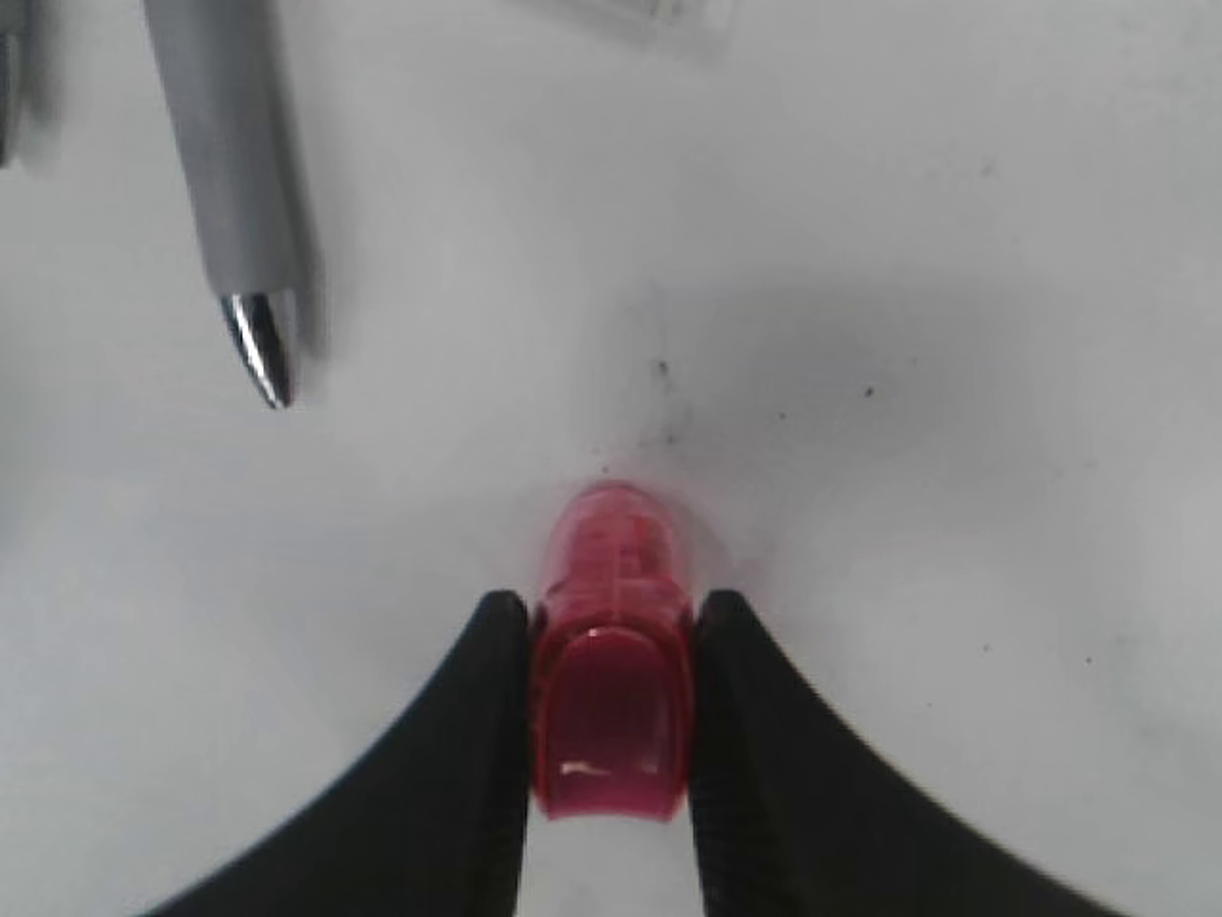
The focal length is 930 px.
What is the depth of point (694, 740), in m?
0.107
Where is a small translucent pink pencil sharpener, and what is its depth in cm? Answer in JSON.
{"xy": [611, 648], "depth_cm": 10.2}
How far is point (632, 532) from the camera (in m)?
0.119
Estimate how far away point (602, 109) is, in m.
0.119
